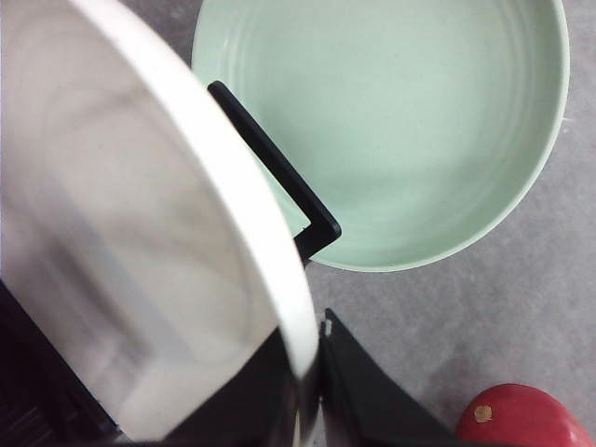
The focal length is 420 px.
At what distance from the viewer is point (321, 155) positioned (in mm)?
270

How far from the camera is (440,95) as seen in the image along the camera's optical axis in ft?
0.75

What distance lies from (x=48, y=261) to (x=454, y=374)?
0.27m

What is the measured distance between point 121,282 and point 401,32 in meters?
0.19

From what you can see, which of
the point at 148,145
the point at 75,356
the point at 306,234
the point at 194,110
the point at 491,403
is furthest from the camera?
the point at 491,403

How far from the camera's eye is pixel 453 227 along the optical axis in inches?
9.22

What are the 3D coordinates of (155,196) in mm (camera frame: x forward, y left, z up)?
(144, 52, 9)

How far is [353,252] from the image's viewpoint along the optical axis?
265 millimetres

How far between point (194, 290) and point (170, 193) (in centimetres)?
3.5

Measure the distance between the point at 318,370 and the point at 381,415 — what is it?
0.106 ft

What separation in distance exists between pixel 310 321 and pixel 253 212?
3.1 centimetres

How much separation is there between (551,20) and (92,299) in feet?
0.74

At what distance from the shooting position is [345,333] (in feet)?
0.36

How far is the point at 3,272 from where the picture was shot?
0.609 ft

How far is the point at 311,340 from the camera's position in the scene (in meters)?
0.10

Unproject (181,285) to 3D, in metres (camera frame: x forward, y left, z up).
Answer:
(0.152, 0.046, -0.023)

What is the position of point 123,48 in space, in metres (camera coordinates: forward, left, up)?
(0.081, 0.035, 0.033)

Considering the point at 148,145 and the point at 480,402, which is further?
the point at 480,402

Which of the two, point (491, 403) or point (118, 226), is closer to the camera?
point (118, 226)

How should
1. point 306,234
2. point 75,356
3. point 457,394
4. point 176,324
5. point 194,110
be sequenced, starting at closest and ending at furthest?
point 194,110 → point 176,324 → point 75,356 → point 306,234 → point 457,394

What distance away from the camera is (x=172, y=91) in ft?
0.27

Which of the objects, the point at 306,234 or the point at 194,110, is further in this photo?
the point at 306,234

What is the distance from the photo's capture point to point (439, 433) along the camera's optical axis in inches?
2.78
